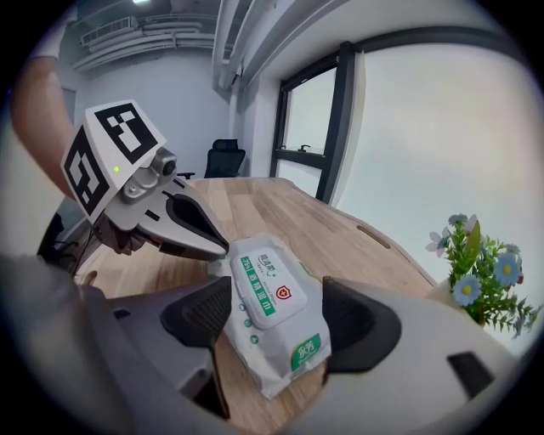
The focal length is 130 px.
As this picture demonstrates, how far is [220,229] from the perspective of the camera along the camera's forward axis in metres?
0.162

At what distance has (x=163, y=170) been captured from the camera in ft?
0.328

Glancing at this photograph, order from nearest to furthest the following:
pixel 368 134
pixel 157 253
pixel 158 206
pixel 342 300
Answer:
pixel 342 300 < pixel 158 206 < pixel 157 253 < pixel 368 134

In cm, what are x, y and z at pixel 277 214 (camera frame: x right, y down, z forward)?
(0.6, -0.5, 38.3)

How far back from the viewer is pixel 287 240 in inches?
10.95

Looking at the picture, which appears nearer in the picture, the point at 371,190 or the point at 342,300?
the point at 342,300

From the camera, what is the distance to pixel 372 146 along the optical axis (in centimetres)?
57.6

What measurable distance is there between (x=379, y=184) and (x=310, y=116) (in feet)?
2.758

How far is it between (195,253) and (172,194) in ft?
0.237

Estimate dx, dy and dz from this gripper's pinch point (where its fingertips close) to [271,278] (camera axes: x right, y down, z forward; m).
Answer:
(0.002, 0.020, 0.036)

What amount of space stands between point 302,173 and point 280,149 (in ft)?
1.603

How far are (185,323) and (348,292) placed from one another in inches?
3.31

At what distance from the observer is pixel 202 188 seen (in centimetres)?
52.8

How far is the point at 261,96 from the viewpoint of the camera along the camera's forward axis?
1.114 meters

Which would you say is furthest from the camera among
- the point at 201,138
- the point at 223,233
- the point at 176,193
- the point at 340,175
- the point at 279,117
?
the point at 201,138

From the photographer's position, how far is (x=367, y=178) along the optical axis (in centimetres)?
64.8

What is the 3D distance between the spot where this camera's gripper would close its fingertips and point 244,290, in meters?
0.044

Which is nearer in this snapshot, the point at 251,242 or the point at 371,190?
the point at 251,242

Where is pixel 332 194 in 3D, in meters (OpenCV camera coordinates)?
(0.414, -0.161, 0.882)

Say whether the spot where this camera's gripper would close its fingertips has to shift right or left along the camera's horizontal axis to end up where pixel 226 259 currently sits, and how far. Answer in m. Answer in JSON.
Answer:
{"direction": "left", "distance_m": 0.058}

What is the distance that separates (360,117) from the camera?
23.02 inches

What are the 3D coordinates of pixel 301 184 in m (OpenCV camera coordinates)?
(0.244, -0.300, 1.194)

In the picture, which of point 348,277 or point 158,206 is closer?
point 158,206

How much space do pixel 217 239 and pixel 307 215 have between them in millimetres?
306

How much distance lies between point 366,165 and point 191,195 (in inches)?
33.59

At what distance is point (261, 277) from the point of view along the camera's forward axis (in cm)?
14.3

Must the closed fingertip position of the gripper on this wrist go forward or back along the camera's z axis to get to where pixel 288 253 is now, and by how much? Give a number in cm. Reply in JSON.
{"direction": "forward", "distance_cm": 7.7}
